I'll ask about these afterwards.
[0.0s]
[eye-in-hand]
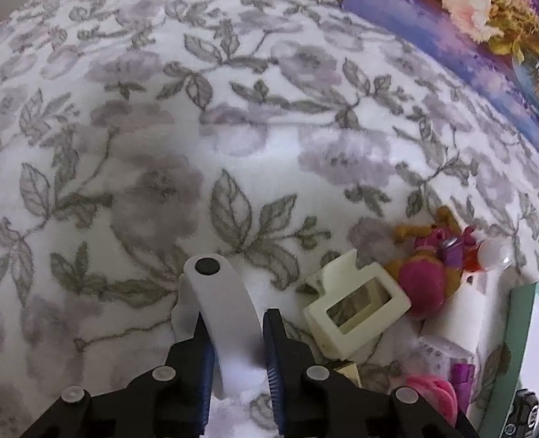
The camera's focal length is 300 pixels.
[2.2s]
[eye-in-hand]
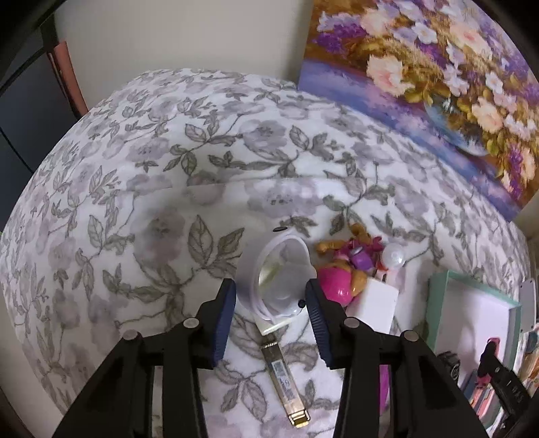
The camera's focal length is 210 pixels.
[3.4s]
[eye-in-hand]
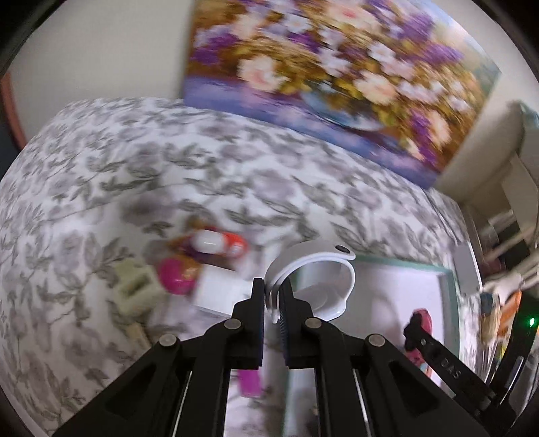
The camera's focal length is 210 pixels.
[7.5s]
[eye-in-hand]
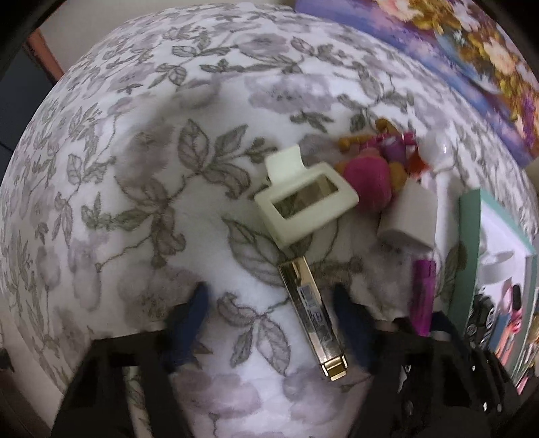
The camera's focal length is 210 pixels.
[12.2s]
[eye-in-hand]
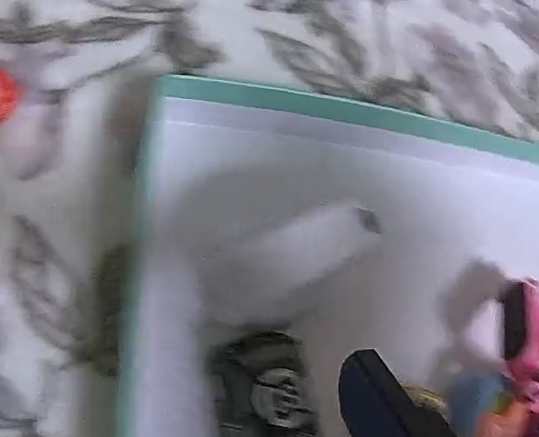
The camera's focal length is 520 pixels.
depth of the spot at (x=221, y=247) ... 201 mm
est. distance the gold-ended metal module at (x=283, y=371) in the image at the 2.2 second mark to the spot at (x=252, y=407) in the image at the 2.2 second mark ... 52 mm
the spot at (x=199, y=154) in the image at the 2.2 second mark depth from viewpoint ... 239 mm
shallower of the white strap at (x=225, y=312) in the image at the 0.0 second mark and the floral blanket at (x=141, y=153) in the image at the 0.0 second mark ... the white strap
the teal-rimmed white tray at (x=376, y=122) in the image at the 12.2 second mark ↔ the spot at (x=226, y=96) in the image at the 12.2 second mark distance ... 69 mm
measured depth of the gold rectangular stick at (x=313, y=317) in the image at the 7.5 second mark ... 104 mm
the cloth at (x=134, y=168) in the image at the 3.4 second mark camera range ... 252 mm
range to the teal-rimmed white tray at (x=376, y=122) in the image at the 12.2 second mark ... 223 mm
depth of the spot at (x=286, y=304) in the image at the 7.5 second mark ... 124 mm
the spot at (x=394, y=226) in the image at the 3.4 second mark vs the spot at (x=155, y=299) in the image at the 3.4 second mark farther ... the spot at (x=394, y=226) in the image at the 3.4 second mark
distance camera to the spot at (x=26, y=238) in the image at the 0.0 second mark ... 149 mm
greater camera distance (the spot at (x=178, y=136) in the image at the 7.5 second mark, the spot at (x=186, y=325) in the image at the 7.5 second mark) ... the spot at (x=178, y=136) in the image at the 7.5 second mark
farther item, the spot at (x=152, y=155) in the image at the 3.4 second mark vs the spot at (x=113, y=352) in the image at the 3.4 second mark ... the spot at (x=152, y=155) in the image at the 3.4 second mark
